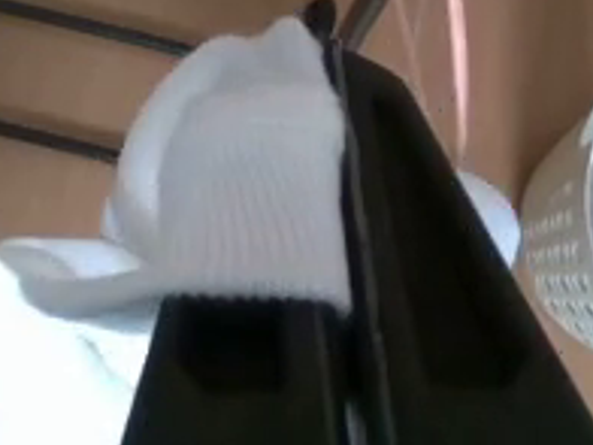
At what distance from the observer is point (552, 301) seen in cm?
123.7

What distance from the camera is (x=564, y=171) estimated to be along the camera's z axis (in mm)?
1146

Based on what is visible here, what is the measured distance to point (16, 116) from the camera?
4.233 feet

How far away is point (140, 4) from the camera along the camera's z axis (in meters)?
1.323

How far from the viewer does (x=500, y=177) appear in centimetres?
135.7
